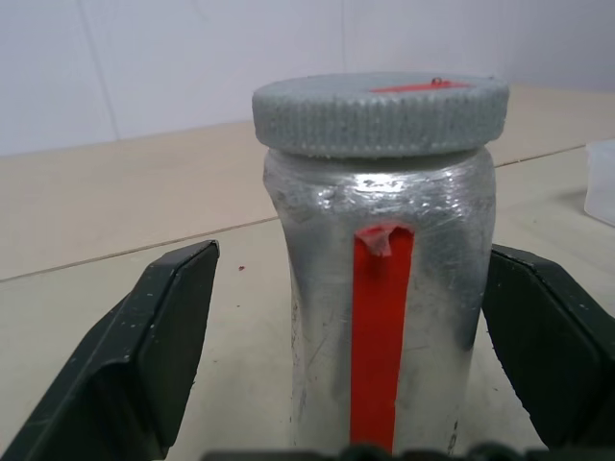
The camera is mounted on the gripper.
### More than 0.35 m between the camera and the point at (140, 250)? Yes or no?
No.

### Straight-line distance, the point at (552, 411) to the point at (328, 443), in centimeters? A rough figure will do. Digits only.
4

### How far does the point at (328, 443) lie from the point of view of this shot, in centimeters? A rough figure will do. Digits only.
8

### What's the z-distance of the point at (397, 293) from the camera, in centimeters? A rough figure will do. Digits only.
6

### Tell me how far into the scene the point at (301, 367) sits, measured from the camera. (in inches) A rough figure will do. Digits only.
3

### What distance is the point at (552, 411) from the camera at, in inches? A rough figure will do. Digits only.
3

